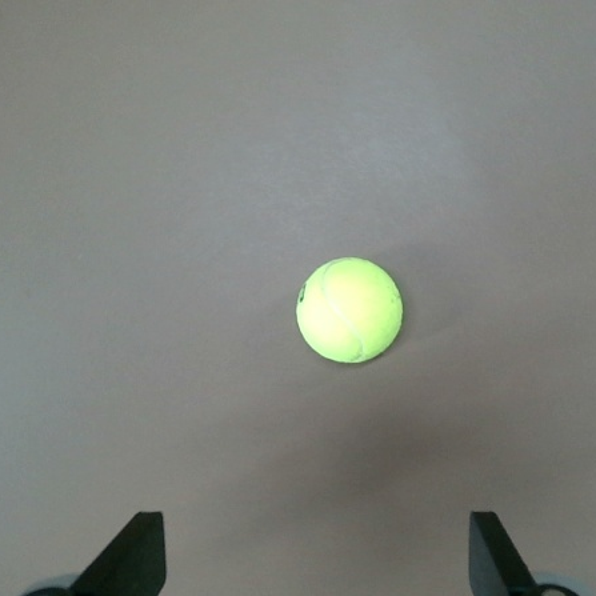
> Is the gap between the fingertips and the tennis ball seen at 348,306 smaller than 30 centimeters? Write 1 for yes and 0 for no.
1
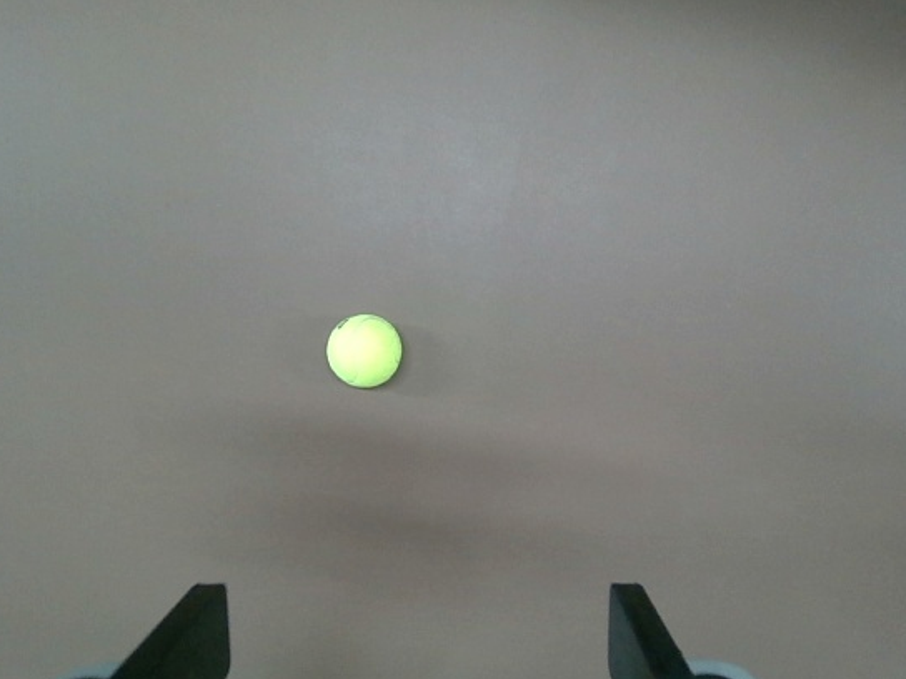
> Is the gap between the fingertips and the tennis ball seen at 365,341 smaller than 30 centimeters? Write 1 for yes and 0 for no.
0
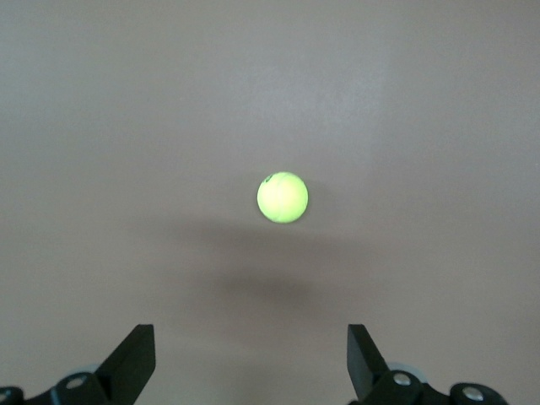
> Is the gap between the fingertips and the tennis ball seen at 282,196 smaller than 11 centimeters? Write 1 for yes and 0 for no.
0
